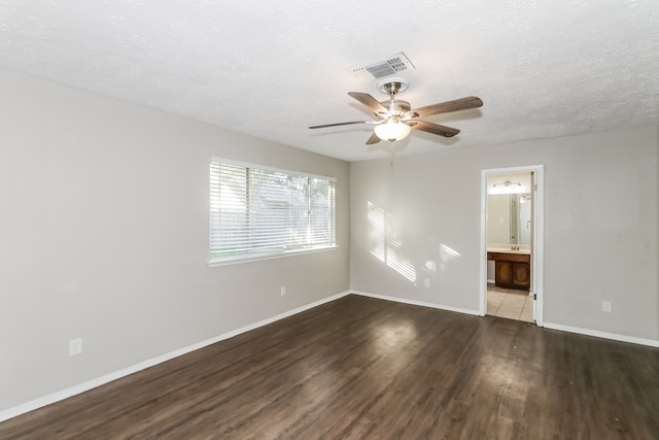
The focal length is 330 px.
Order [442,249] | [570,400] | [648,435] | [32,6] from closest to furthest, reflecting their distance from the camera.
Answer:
1. [32,6]
2. [648,435]
3. [570,400]
4. [442,249]

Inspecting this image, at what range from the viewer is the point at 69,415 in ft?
7.70

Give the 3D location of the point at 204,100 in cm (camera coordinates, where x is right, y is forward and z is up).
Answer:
(-111, 290, 106)

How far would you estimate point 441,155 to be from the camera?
504 centimetres

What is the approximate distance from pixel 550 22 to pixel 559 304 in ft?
12.2

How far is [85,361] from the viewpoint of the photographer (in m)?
2.70

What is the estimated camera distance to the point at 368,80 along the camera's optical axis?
7.95ft

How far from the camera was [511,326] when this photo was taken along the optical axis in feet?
14.1

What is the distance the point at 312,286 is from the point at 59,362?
125 inches

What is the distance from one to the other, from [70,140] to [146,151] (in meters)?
0.59

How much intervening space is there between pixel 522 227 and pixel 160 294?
261 inches

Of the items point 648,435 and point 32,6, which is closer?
point 32,6

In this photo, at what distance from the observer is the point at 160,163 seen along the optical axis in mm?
3199

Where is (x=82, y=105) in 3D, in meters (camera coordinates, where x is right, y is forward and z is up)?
(-2.03, 2.69, 0.94)

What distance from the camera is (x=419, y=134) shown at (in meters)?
4.07

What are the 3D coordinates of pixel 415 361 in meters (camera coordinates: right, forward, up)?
(0.86, 3.25, -1.40)

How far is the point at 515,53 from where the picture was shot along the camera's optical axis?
2.04 metres

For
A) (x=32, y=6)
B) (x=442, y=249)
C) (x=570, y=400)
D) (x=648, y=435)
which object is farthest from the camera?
(x=442, y=249)

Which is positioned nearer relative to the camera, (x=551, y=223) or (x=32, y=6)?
(x=32, y=6)

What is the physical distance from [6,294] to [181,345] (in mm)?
1529

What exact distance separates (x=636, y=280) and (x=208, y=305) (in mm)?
4886

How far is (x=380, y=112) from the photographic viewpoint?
2.38 meters

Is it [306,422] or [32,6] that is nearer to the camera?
[32,6]
